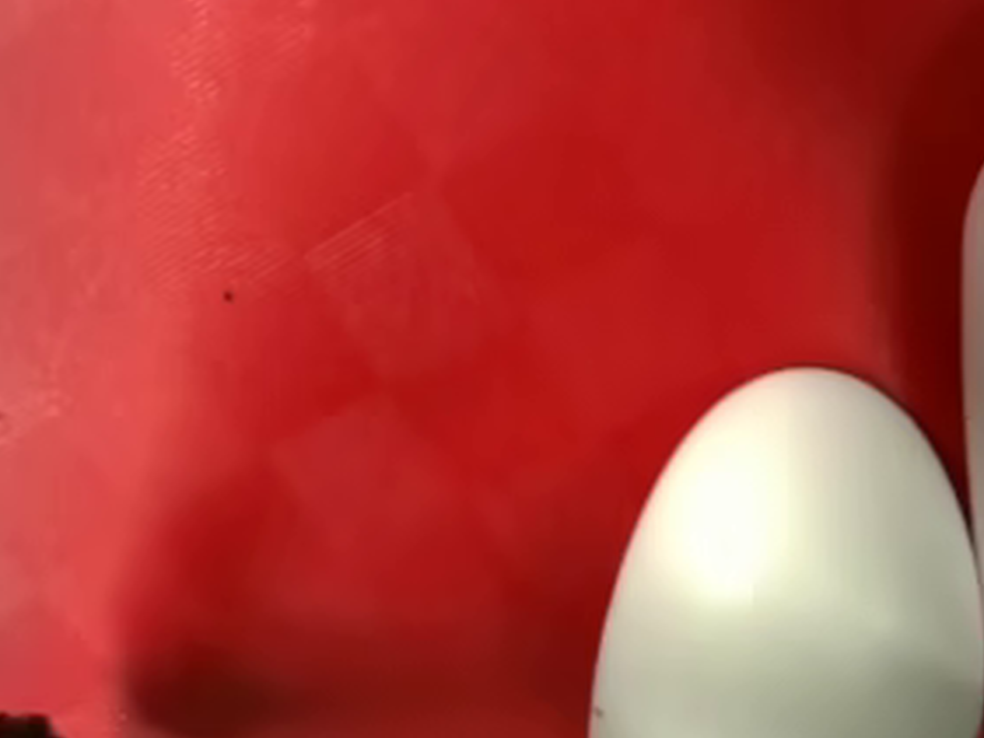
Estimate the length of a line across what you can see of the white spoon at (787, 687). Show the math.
Actual span ≈ 3.5 cm
Edges: (597, 687), (982, 687)
Apparent span = 982 − 597 = 385 px
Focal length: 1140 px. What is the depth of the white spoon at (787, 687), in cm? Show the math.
Depth = focal length × actual span ÷ apparent span = 1140 × 3.5 ÷ 385 = 10.4 cm
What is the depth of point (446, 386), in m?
0.094
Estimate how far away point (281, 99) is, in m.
0.085
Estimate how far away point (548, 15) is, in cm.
8.3
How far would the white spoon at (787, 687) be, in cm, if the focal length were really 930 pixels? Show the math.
Depth = focal length × actual span ÷ apparent span = 930 × 3.5 ÷ 385 = 8.5 cm
